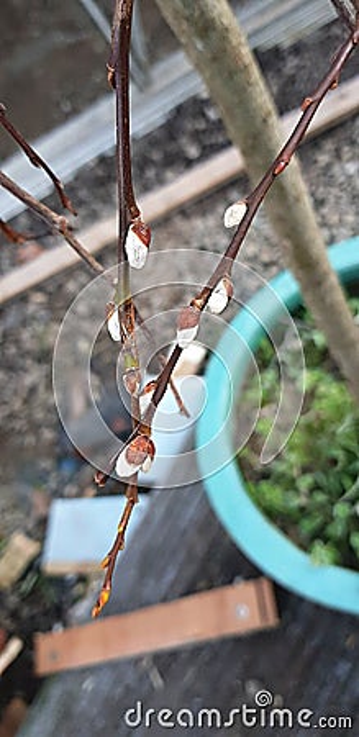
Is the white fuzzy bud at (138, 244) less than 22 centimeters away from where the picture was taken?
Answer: No.
